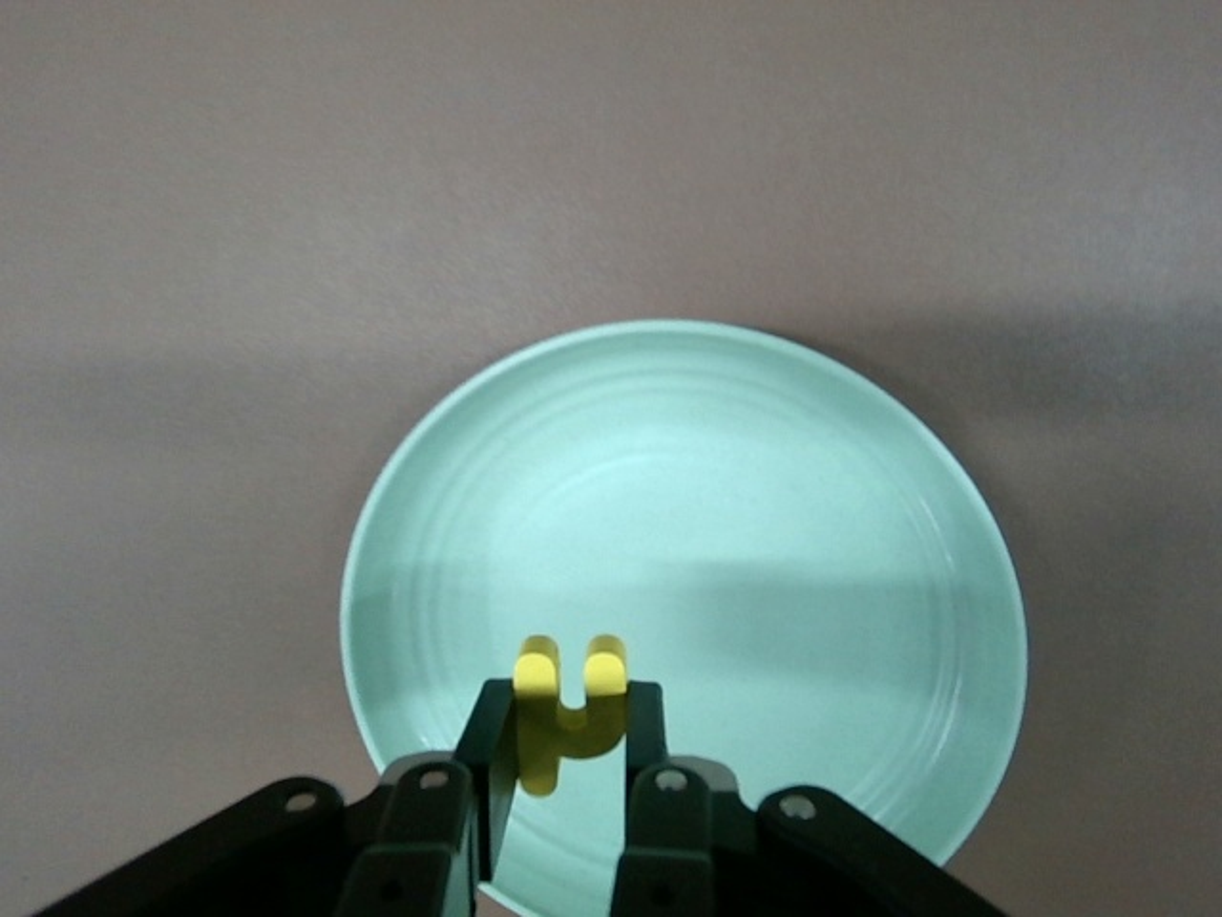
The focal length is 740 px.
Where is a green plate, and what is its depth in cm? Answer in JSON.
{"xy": [697, 491], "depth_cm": 22.7}
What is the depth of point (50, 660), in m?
0.28
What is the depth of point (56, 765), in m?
0.29
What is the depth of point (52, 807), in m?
0.29
